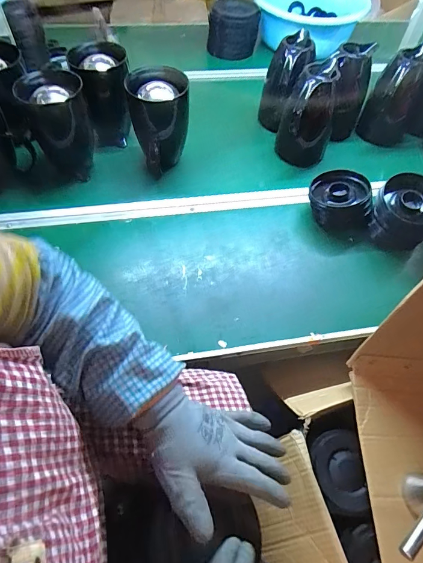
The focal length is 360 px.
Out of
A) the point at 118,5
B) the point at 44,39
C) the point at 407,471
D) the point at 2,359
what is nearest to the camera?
the point at 2,359

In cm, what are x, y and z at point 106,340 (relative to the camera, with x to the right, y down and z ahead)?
(-10.4, 5.8, 35.4)

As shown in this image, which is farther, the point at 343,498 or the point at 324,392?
the point at 324,392

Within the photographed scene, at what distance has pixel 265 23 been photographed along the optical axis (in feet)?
3.710

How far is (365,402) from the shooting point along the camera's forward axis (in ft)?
1.967

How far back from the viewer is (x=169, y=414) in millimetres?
351

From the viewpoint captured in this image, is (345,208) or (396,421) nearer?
(396,421)

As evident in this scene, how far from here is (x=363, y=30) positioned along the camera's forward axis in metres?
1.381

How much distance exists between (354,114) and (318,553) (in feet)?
3.178

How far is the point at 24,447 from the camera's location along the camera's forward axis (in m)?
0.260

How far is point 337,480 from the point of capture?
564 mm

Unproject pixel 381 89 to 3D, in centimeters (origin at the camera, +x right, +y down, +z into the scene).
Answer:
(42.4, -47.6, 88.7)

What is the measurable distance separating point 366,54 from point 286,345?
0.726 m

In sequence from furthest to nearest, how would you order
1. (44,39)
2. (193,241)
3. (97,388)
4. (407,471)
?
(44,39)
(193,241)
(407,471)
(97,388)

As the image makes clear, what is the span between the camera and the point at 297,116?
788 mm

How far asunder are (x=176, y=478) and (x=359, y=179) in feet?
2.196

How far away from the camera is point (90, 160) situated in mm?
819

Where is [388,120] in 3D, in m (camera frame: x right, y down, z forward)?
(0.480, -0.436, 0.966)

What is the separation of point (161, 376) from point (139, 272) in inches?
14.68

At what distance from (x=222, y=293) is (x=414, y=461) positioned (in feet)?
1.358

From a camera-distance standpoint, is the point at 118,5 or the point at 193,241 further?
the point at 118,5

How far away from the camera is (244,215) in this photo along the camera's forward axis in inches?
31.09

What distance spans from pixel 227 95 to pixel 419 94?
0.508 m
